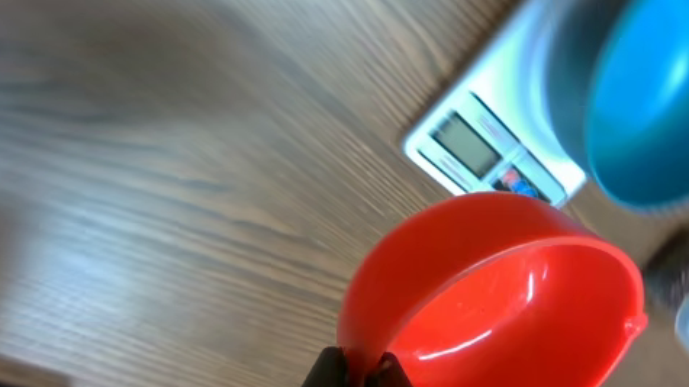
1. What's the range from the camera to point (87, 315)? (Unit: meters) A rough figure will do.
0.33 meters
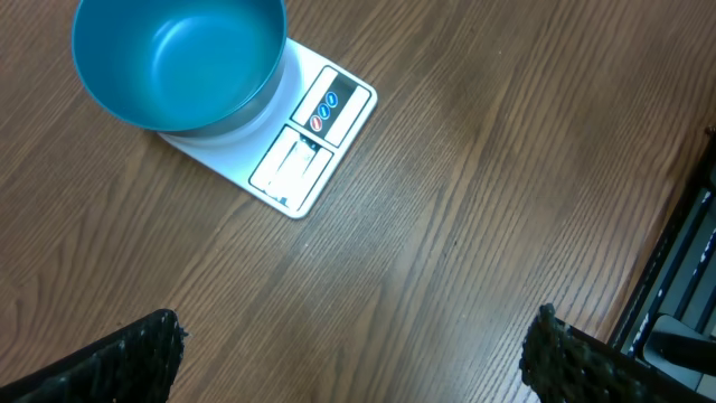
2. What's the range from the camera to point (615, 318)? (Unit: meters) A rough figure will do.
0.34 meters
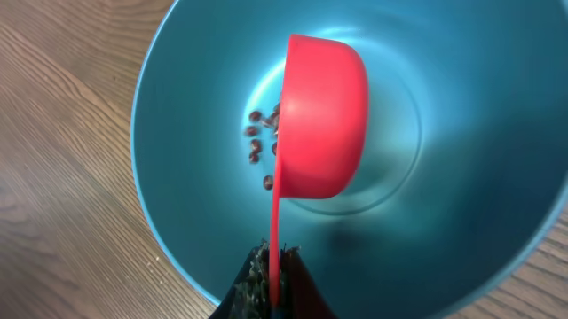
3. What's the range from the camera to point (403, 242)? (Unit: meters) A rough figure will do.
0.13 meters
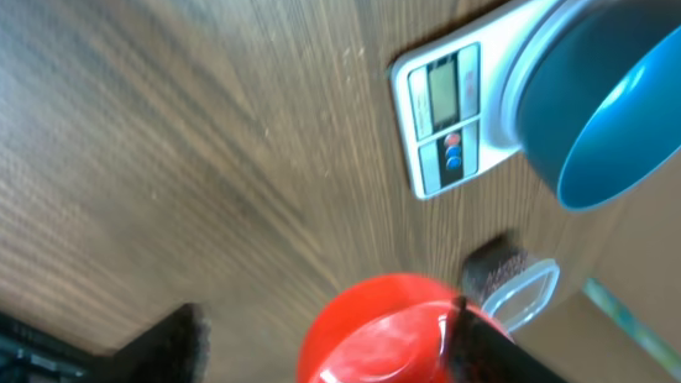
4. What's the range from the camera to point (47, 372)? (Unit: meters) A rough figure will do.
0.28 meters
